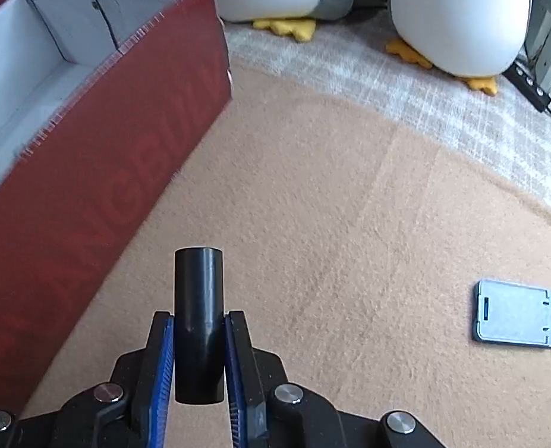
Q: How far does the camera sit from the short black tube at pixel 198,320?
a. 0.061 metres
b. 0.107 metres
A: b. 0.107 metres
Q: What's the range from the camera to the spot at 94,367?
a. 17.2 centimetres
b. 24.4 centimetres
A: a. 17.2 centimetres
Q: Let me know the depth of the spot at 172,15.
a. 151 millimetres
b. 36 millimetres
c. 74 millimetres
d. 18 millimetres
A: a. 151 millimetres
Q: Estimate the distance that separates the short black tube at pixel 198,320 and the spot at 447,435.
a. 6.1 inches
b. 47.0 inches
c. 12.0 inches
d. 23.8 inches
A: a. 6.1 inches
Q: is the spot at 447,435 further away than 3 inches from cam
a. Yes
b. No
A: a. Yes
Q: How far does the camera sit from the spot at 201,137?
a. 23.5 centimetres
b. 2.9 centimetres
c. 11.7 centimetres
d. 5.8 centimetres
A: a. 23.5 centimetres
